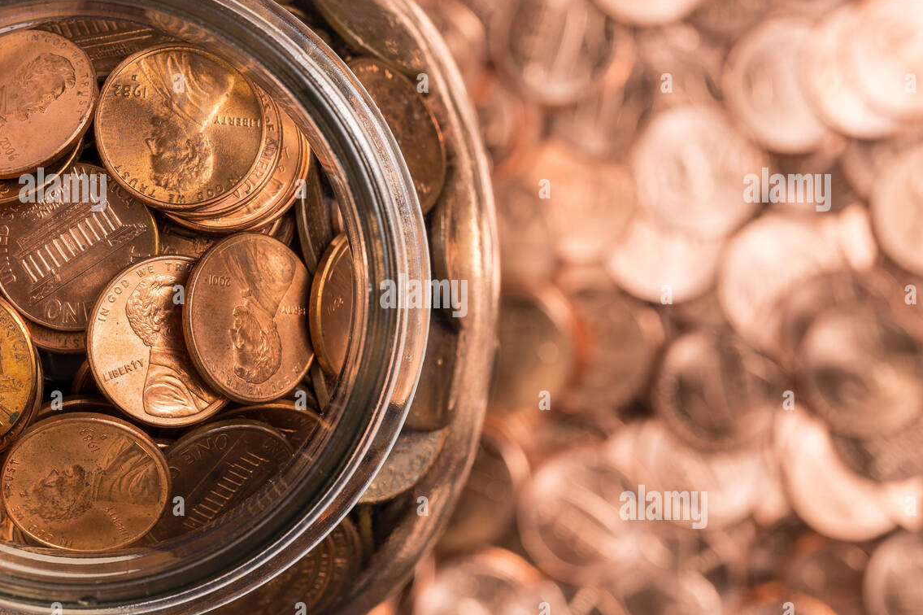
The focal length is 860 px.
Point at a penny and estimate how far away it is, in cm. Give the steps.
Location: (85, 483)
Opposite edges: (1, 479), (168, 487)
Apparent span = sqrt((168 - 1)^2 + (487 - 479)^2) = 167 px
Actual span: about 1.9 cm
Distance from the camera = focal length * actual span / apparent span = 860 * 1.9 / 167 = 9.8 cm
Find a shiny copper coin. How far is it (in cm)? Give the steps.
Location: (70, 246)
Opposite edges: (6, 295), (135, 198)
Apparent span = sqrt((135 - 6)^2 + (295 - 198)^2) = 161 px
Actual span: about 1.9 cm
Distance from the camera = focal length * actual span / apparent span = 860 * 1.9 / 161 = 10.1 cm
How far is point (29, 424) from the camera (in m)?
0.099
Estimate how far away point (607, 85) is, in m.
0.135
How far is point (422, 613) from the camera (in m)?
0.137
